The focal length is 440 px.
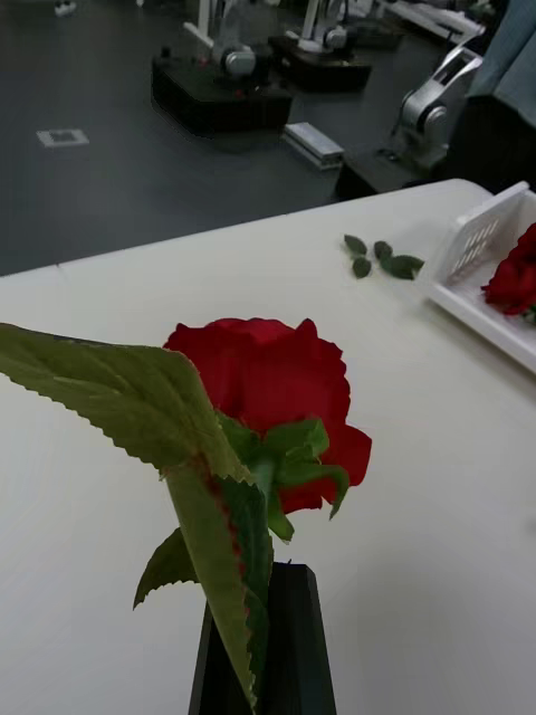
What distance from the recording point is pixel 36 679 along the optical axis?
283 millimetres

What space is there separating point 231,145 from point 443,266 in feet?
7.395

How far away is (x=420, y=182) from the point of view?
2.241 m

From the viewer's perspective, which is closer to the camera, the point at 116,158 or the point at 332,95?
the point at 116,158

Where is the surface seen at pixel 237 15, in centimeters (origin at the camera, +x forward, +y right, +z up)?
(238.5, -15.6, 189.1)

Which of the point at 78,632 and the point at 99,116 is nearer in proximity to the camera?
the point at 78,632

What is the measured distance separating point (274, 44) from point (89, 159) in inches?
85.58

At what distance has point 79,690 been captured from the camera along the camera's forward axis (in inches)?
11.18

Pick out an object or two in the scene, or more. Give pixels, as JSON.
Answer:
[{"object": "bloom", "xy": [269, 391]}]

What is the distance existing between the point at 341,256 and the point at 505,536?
1.416ft

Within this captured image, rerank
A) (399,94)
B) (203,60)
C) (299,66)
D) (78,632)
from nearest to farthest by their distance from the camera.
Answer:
(78,632) < (203,60) < (299,66) < (399,94)

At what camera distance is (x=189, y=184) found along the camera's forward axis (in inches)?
85.10

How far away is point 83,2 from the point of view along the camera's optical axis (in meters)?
3.694

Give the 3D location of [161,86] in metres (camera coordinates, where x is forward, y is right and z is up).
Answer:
(2.587, -0.621, 1.619)

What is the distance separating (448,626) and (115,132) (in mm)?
2641

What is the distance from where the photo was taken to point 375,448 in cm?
45.7

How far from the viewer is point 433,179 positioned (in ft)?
7.038

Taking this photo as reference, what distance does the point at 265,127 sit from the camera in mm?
2699
